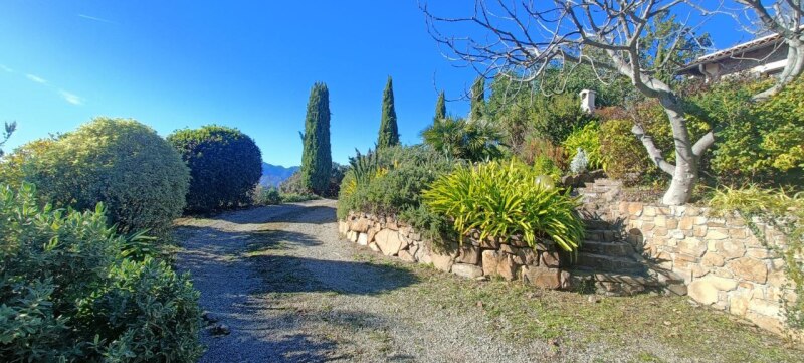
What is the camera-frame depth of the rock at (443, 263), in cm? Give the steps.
Opposite edges: (430, 258), (453, 262)
True span parallel to the image plane: about 32.1 cm
Span in pixels = sqrt((453 - 430)^2 + (262 - 258)^2) = 23 px
Focal length: about 340 px
Depth = focal length * true span / span in pixels = 340 * 32.1 / 23 = 474.5 cm
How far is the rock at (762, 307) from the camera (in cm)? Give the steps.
Opposite edges: (748, 306), (781, 313)
True span parallel to the image plane: about 34.4 cm
Span in pixels = sqrt((781 - 748)^2 + (313 - 306)^2) = 34 px
Depth = focal length * true span / span in pixels = 340 * 34.4 / 34 = 344.0 cm
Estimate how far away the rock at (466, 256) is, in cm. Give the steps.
Opposite edges: (456, 256), (480, 256)
True span parallel to the image plane: about 31.7 cm
Span in pixels = 480 - 456 = 24 px
Depth = focal length * true span / span in pixels = 340 * 31.7 / 24 = 449.1 cm
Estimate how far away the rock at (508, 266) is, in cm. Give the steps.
Opposite edges: (507, 254), (507, 280)
True span parallel to the image plane: about 31.7 cm
Span in pixels = 280 - 254 = 26 px
Depth = focal length * true span / span in pixels = 340 * 31.7 / 26 = 414.5 cm
